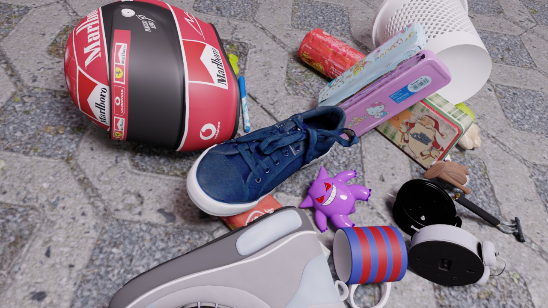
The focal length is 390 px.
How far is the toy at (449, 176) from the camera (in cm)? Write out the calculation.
Endpoints: (424, 173), (471, 191)
Physical size ≈ 8.4 cm
Size in the image = √((471 − 424)² + (191 − 173)²) = 50 px
Depth = focal length × physical size ÷ size in the image = 390 × 8.4 ÷ 50 = 65.5 cm
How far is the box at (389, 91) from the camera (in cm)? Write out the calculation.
Endpoints: (318, 105), (426, 40)
Physical size ≈ 21.2 cm
Size in the image = √((426 − 318)² + (105 − 40)²) = 126 px
Depth = focal length × physical size ÷ size in the image = 390 × 21.2 ÷ 126 = 65.6 cm
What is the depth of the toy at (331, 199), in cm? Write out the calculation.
Endpoints: (354, 170), (321, 232)
Physical size ≈ 10.6 cm
Size in the image = √((354 − 321)² + (232 − 170)²) = 70 px
Depth = focal length × physical size ÷ size in the image = 390 × 10.6 ÷ 70 = 59.1 cm
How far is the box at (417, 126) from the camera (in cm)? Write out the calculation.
Endpoints: (391, 118), (444, 160)
Physical size ≈ 12.2 cm
Size in the image = √((444 − 391)² + (160 − 118)²) = 68 px
Depth = focal length × physical size ÷ size in the image = 390 × 12.2 ÷ 68 = 70.0 cm
